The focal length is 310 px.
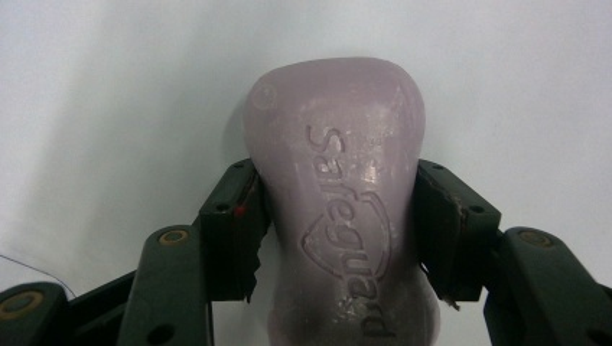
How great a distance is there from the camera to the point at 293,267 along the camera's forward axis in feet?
0.24

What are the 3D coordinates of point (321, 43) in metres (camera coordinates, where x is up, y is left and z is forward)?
(0.043, -0.005, 0.105)

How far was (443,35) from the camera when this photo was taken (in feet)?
0.35

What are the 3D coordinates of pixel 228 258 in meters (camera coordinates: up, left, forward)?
(-0.019, 0.017, 0.070)

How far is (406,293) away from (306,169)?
0.122ft

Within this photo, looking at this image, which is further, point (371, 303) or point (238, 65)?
point (238, 65)

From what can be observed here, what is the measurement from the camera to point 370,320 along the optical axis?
7.0cm

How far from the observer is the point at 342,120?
6.9 centimetres

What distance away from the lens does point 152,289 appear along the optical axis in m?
0.05

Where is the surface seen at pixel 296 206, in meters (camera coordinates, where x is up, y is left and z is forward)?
(-0.008, 0.002, 0.071)

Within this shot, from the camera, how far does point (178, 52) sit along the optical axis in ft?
0.34

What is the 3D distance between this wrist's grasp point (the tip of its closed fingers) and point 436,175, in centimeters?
4.0

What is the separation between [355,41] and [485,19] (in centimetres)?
4.6

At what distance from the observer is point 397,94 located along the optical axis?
0.234 feet

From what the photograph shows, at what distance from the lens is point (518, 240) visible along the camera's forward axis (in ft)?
0.21

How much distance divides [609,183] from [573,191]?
1.3cm

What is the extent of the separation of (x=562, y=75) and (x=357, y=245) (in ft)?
0.33

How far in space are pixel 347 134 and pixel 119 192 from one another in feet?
0.27

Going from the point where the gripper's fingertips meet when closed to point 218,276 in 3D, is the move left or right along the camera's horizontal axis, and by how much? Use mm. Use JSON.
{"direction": "left", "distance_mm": 30}

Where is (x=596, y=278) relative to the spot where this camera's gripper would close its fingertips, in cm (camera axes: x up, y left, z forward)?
(-3.2, -9.8, 0.2)

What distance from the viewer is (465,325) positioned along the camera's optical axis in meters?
0.11

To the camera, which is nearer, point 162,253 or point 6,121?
point 162,253

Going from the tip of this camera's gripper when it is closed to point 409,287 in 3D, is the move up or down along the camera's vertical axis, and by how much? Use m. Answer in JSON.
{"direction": "down", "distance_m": 0.020}

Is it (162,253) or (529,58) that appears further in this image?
(529,58)

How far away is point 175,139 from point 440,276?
0.294 ft
